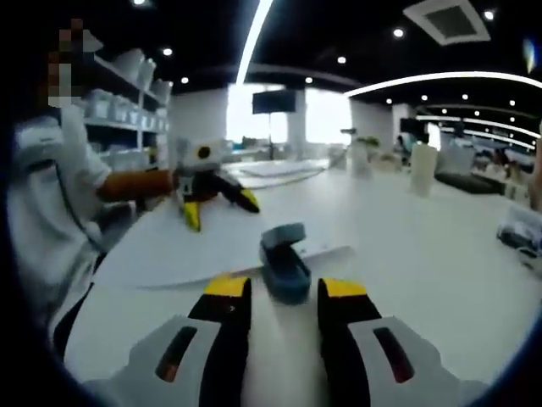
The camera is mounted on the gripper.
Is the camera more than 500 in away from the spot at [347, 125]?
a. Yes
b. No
b
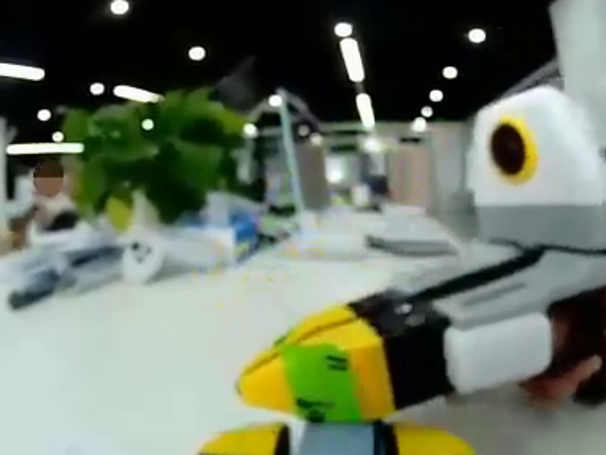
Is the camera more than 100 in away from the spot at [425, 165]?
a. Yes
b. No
a
